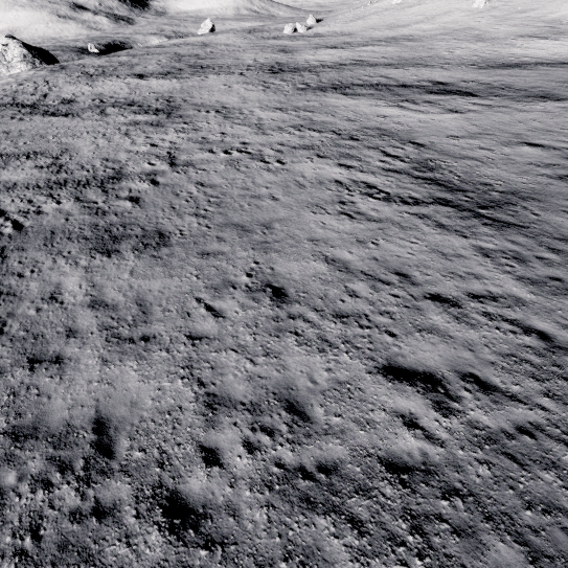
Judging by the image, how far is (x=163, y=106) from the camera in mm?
31931

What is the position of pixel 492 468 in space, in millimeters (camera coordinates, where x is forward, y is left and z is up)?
(6234, -3860, -3397)

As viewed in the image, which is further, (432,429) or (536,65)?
(536,65)

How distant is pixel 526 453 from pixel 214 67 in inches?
2358

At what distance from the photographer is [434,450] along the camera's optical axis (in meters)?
6.60

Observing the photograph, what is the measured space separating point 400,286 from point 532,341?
3.64 m

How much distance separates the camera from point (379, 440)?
6.83 metres

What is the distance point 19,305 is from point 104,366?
456 cm

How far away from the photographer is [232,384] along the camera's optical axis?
8133 millimetres

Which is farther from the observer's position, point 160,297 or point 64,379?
point 160,297

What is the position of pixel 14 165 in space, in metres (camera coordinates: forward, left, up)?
(21.14, 16.84, 7.43)

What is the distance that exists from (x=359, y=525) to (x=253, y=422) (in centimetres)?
273

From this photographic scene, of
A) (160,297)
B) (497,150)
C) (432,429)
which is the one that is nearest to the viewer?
(432,429)

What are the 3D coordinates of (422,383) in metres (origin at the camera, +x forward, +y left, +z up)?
(7.73, -3.19, -2.28)

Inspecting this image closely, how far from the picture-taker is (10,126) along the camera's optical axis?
1138 inches

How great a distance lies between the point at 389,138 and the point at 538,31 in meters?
56.9

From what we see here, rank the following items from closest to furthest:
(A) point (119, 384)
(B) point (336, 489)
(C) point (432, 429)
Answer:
(B) point (336, 489), (C) point (432, 429), (A) point (119, 384)

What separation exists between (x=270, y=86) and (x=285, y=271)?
3369 cm

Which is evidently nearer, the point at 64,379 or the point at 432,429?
the point at 432,429

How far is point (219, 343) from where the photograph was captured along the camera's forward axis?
9144mm

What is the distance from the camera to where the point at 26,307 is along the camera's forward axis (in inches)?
428

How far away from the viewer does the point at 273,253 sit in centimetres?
1224

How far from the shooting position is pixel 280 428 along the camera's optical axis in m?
7.21
